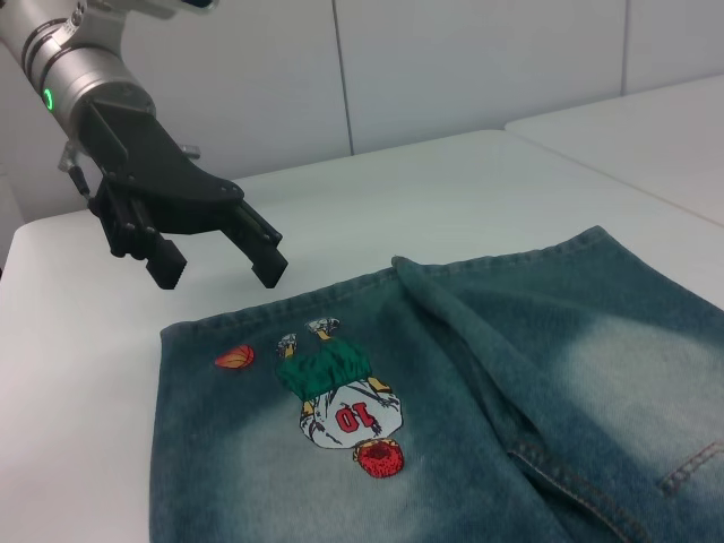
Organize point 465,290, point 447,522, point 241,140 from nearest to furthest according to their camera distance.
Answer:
point 447,522
point 465,290
point 241,140

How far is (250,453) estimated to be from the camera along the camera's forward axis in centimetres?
38.0

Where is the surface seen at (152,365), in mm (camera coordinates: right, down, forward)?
(-149, 64, 472)

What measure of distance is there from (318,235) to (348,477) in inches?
12.56

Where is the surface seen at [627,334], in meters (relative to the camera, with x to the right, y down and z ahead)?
(0.162, 0.039, 0.435)

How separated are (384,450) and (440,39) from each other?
0.583m

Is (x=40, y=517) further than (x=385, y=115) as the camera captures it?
No

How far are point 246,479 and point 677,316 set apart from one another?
0.288m

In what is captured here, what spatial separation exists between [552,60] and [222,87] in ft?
1.344

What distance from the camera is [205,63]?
75.2 cm

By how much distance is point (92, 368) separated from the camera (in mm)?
478

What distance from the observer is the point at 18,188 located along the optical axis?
0.757 meters

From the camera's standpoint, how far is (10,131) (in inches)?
28.67

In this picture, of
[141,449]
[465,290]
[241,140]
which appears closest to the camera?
[141,449]

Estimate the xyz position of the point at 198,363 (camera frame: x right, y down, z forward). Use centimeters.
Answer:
(-11.5, 6.1, 46.3)

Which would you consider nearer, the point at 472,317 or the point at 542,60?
the point at 472,317

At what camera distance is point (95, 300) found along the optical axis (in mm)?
571

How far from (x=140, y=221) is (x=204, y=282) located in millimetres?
181

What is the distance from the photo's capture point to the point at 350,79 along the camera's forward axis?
80.4cm

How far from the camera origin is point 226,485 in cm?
36.0

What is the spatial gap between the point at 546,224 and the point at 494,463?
12.15 inches

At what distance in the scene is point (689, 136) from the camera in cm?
75.8

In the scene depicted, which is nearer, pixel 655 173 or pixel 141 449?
pixel 141 449
